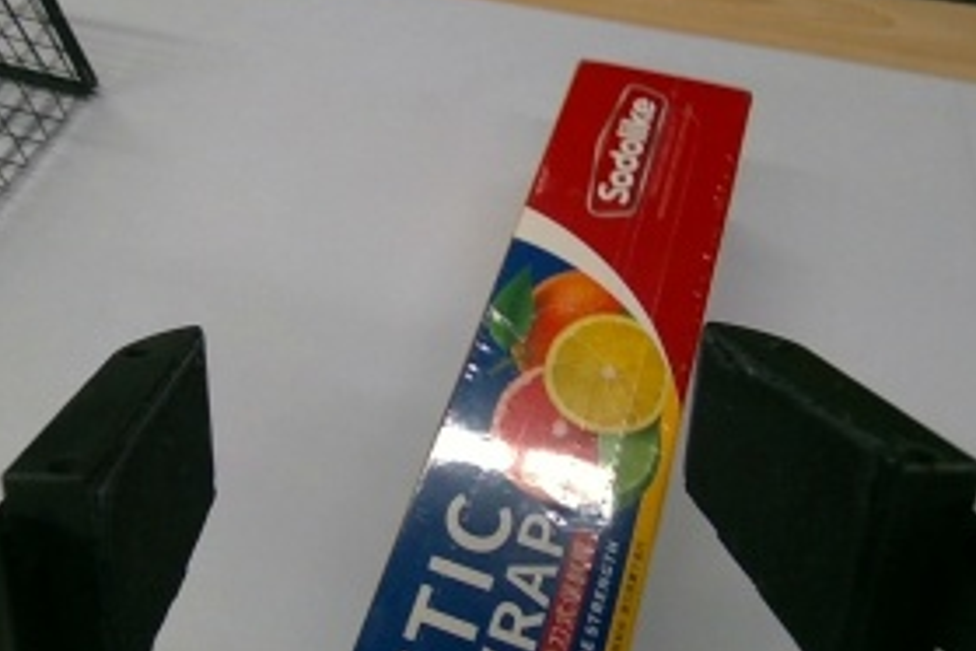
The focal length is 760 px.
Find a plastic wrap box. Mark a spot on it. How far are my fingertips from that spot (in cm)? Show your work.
Where the fingertips would meet: at (447, 366), depth ≈ 11.2 cm
Plastic wrap box: at (557, 428), depth ≈ 17.3 cm
Forward = object depth - fingertip depth = 17.3 - 11.2 = 6.1 cm
Right of the fingertips ≈ 3.0 cm
Down from the fingertips ≈ 1.8 cm
Distance = √(forward² + right² + down²) = √(6.1² + 3.0² + 1.8²) = 7.0 cm
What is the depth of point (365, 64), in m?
0.32
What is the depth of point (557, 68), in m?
0.31
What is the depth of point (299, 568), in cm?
21.7
